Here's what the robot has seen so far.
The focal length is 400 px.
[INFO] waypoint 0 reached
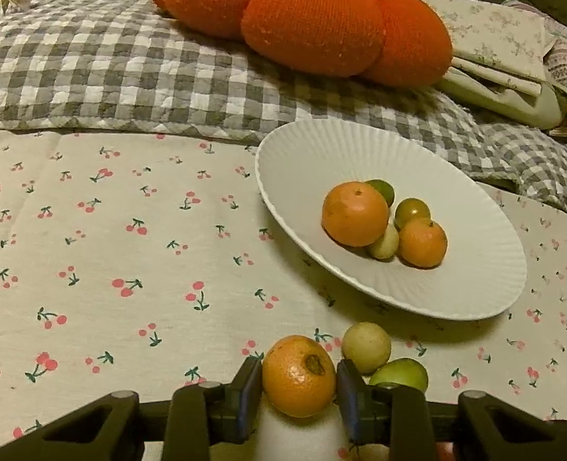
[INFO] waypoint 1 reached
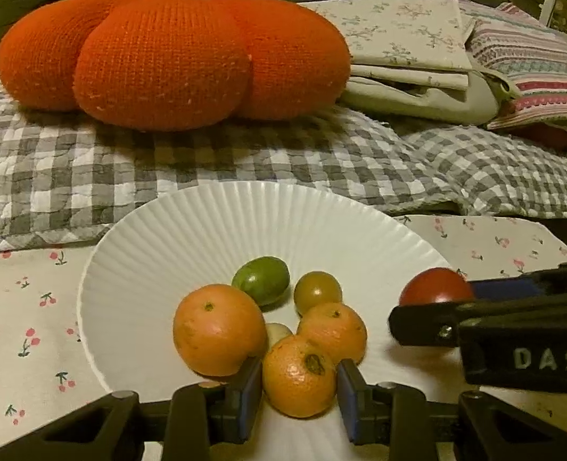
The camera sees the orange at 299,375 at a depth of 5.5 inches.
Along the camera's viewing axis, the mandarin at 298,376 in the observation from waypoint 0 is 5.7 inches out.
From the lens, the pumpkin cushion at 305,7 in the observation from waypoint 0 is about 11.6 inches away.
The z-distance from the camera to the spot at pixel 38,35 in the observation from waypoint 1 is 9.0 inches.
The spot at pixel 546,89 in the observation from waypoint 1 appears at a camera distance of 19.1 inches.
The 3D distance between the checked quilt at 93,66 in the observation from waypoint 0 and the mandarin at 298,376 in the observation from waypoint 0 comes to 11.7 inches.
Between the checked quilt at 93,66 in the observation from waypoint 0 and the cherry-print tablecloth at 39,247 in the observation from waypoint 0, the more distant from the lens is the checked quilt.
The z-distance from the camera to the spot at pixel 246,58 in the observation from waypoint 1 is 10.5 inches.
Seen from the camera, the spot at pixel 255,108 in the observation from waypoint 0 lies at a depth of 12.9 inches.
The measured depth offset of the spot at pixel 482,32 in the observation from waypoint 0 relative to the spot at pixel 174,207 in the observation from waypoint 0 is 11.2 inches.
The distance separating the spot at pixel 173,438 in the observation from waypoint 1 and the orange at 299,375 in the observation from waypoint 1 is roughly 2.9 inches.
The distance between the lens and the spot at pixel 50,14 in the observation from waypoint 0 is 13.5 inches.
